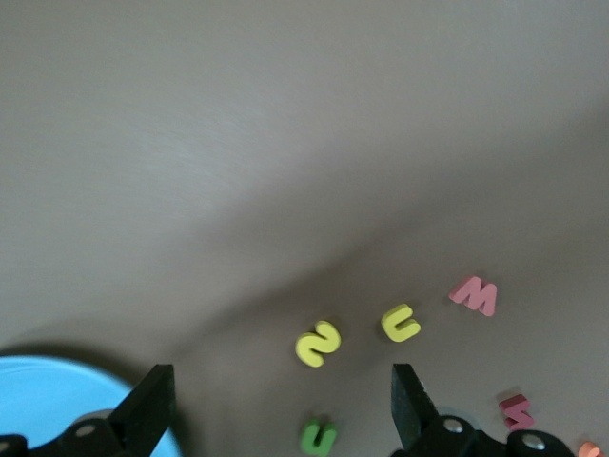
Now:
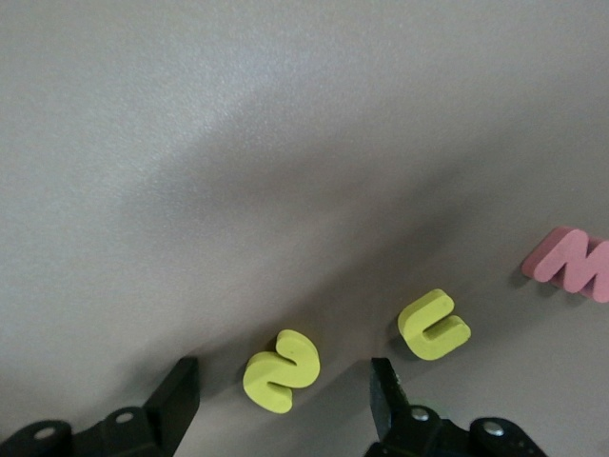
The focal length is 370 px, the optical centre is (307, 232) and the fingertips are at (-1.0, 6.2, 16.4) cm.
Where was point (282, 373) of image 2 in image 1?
[318, 344]
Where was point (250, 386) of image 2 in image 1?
[300, 350]
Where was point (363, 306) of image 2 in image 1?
[363, 309]
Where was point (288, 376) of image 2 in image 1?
[322, 346]
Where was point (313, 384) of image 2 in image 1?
[335, 350]
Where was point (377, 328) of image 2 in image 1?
[369, 322]
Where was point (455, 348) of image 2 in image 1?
[411, 336]
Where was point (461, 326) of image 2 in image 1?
[415, 324]
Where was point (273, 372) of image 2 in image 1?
[313, 343]
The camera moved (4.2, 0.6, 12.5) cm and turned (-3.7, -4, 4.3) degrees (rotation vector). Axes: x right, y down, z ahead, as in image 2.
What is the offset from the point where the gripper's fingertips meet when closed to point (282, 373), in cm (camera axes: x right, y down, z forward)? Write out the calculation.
In image 1: (318, 344)
Lens distortion: small
Without the rotation = (318, 344) rotated by (3.7, 4, -4.3) degrees = (351, 317)
Parallax in x = 351 - 282 = 69 px
Pixels from centre = 351 - 307 = 44 px
Depth = (focal length * move right - pixels from centre * move ahead) / parallax = (370 * 4.2 - 44 * 12.5) / 69 = (1554 - 550) / 69 = 1004 / 69 = 14.6 cm
Right of the camera = (x - centre x) * depth / focal length = (282 - 307) * 14.6 / 370 = -1.0 cm
Down from the camera = (y - centre y) * depth / focal length = (373 - 232) * 14.6 / 370 = 5.6 cm
From the fingertips = (right, down, depth) - fingertips = (-1.0, 5.6, 14.6) - (-1.0, 6.2, 16.4) = (0.0, -0.6, -1.8) cm
Would the fingertips close on that exact spot? yes
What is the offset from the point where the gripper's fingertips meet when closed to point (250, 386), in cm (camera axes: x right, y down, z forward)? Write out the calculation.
In image 1: (300, 350)
Lens distortion: small
Without the rotation = (300, 350) rotated by (3.7, 4, -4.3) degrees = (334, 324)
Parallax in x = 334 - 250 = 84 px
Pixels from centre = 334 - 307 = 27 px
Depth = (focal length * move right - pixels from centre * move ahead) / parallax = (370 * 4.2 - 27 * 12.5) / 84 = (1554 - 337.5) / 84 = 1216.5 / 84 = 14.5 cm
Right of the camera = (x - centre x) * depth / focal length = (250 - 307) * 14.5 / 370 = -2.2 cm
Down from the camera = (y - centre y) * depth / focal length = (386 - 232) * 14.5 / 370 = 6.0 cm
From the fingertips = (right, down, depth) - fingertips = (-2.2, 6.0, 14.5) - (-1.0, 6.2, 16.4) = (-1.2, -0.2, -1.9) cm
Would the fingertips close on that exact spot? yes
